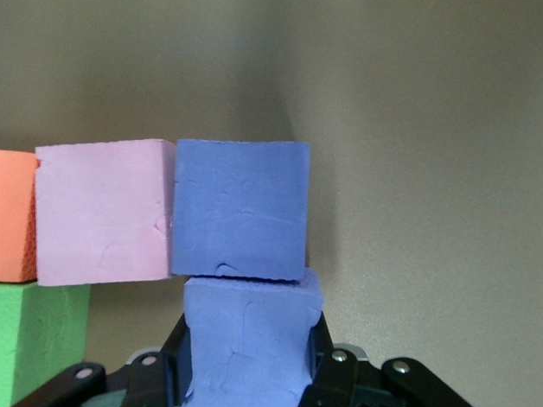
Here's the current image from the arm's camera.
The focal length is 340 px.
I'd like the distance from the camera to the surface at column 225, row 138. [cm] 20.7 centimeters
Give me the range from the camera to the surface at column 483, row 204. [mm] 196 millimeters
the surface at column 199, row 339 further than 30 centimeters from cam no
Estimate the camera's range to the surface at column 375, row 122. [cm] 20.2 centimeters
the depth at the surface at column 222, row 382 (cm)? 13.5 centimeters
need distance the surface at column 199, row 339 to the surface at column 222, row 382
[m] 0.020 meters
